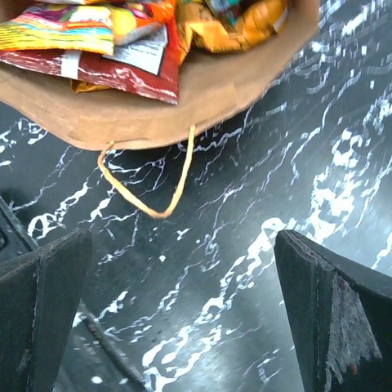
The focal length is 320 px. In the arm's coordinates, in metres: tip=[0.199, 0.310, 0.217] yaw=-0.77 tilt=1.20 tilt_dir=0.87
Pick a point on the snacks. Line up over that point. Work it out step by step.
Snacks: at (103, 41)
Where the gripper would land: (222, 273)
Offset right in the image ≈ -0.078 m
Offset up in the image ≈ 0.171 m
Image right, in the arm's axes = (cos(yaw), sin(yaw)) = (cos(-0.77), sin(-0.77)) = (0.718, -0.696)
Image up, in the arm's axes = (-sin(yaw), cos(yaw)) = (0.696, 0.718)
Move = offset right × image right + offset up × image up = -0.078 × (0.718, -0.696) + 0.171 × (0.696, 0.718) = (0.063, 0.177) m
Target = tip + move = (0.199, 0.310) + (0.063, 0.177) = (0.262, 0.487) m
Distance to move = √(0.063² + 0.177²) = 0.188 m
Lined up before moving (within 0.02 m)? 0.188 ≥ 0.02, so no
